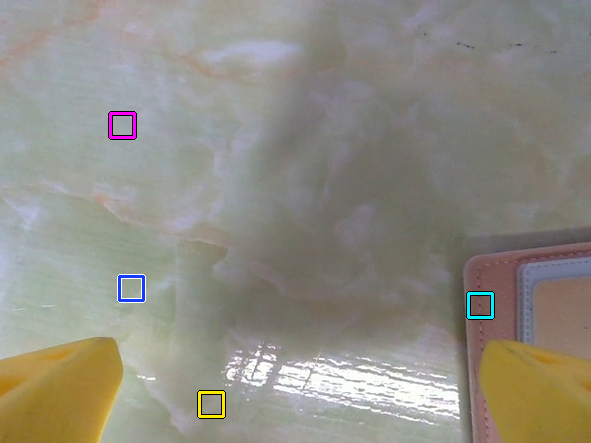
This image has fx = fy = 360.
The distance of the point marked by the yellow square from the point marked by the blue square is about 46 mm.
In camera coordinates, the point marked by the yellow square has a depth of 119 mm.
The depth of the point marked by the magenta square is 111 mm.
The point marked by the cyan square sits 119 mm from the camera.
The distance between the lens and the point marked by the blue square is 115 mm.
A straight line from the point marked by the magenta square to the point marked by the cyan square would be 129 mm long.
